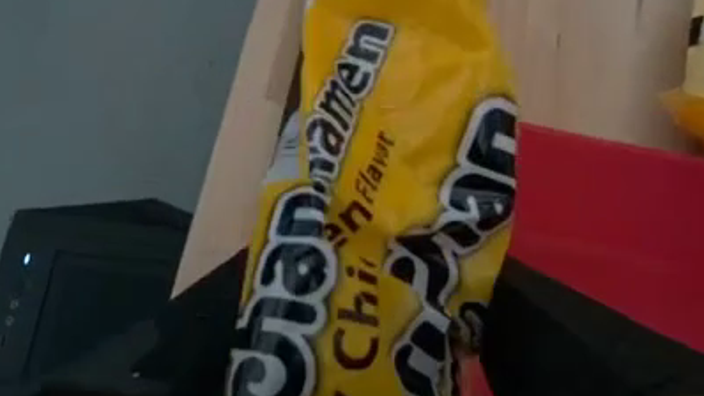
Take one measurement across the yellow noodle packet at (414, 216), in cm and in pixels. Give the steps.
Physical size ~ 3.5 cm
Endpoints: (263, 185), (510, 237)
Size in the image = sqrt((510 - 263)**2 + (237 - 185)**2) = 252 px
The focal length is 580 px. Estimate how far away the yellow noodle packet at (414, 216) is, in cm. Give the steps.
Distance from the camera = focal length * physical size / size in the image = 580 * 3.5 / 252 = 8.1 cm
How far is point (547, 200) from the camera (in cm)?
17.0
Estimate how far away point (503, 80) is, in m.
0.084
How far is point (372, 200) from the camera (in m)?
0.075
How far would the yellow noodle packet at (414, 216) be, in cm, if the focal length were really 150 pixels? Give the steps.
Distance from the camera = focal length * physical size / size in the image = 150 * 3.5 / 252 = 2.1 cm
